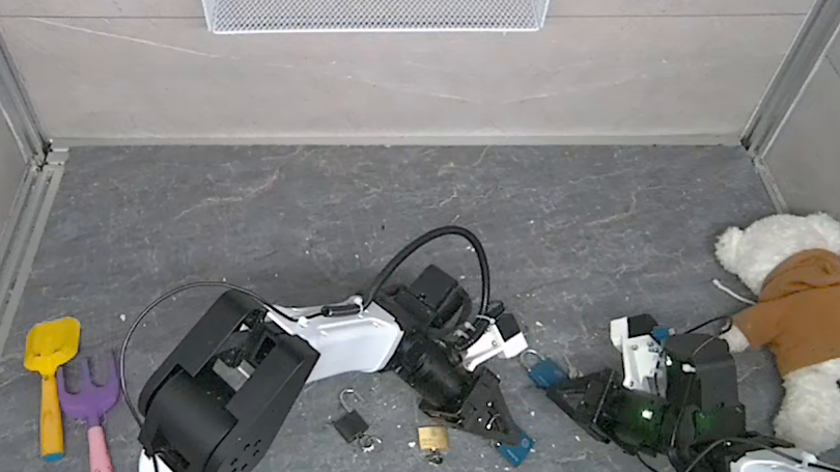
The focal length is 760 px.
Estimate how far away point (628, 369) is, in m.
0.83
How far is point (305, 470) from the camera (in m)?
0.89
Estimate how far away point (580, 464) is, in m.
0.90
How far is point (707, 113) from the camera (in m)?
1.24
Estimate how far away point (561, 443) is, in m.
0.91
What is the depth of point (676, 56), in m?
1.15
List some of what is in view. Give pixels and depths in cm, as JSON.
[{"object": "black padlock with key", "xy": [353, 427], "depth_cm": 91.7}, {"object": "white teddy bear brown hoodie", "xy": [820, 331], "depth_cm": 94.7}]
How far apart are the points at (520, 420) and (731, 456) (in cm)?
30.9
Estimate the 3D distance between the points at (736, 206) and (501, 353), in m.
0.52
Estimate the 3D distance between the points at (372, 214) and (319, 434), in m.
0.35
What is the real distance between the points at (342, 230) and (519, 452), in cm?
40.8
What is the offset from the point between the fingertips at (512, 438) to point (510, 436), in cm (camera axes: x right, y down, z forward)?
-0.5, -0.6, -1.1
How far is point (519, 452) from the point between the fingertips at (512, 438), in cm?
1.7
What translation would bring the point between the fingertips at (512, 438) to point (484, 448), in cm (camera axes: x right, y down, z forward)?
-2.9, 1.9, 2.2
